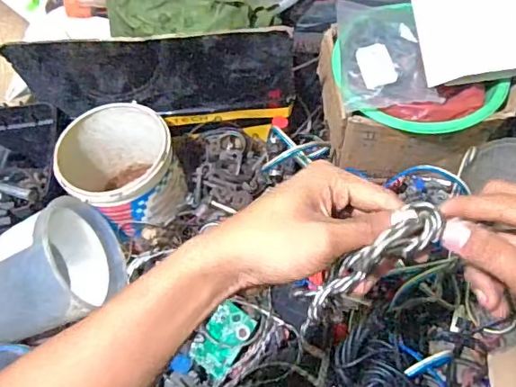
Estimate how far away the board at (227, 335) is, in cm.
77.9
